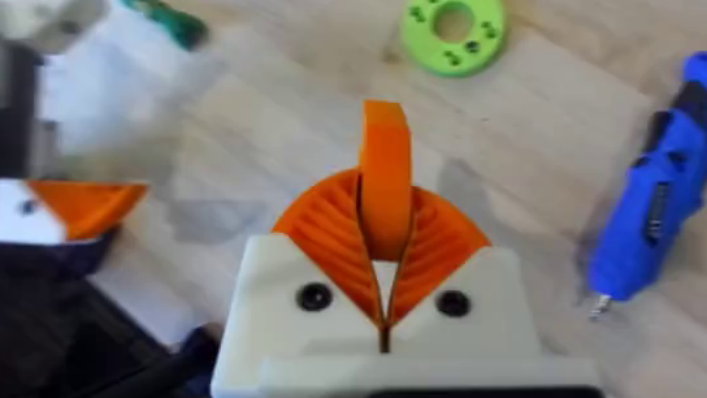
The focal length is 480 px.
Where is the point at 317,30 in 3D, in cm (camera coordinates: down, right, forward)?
(-17.1, -3.6, 47.8)

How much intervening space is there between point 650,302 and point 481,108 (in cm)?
21.7

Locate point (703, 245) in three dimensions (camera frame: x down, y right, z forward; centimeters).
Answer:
(3.8, 28.7, 37.9)

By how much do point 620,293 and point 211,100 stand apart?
41.9 cm

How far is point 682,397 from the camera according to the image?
1.224 feet

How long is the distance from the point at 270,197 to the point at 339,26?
0.18m

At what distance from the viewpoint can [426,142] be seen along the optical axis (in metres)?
0.44

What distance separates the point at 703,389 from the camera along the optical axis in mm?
370

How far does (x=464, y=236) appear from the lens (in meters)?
0.17

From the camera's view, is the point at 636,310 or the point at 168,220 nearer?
the point at 636,310

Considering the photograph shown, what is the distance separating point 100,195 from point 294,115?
0.20 m

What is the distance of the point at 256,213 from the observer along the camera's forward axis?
0.48 metres

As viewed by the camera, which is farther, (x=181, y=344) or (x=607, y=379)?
(x=181, y=344)

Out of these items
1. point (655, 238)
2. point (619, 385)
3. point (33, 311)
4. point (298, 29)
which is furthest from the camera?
point (33, 311)

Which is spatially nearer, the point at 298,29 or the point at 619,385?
the point at 619,385

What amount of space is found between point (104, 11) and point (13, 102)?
0.837 feet

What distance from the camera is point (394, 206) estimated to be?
18.3 centimetres

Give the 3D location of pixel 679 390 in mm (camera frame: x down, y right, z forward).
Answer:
(154, 260, 374)

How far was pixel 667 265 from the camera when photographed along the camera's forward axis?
38.4cm

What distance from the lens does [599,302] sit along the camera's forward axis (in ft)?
1.28

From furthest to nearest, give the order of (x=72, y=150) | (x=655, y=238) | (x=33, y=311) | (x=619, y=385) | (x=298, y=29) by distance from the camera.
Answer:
(x=33, y=311) → (x=72, y=150) → (x=298, y=29) → (x=619, y=385) → (x=655, y=238)

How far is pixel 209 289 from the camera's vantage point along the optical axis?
19.11 inches

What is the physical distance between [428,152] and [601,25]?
7.53 inches
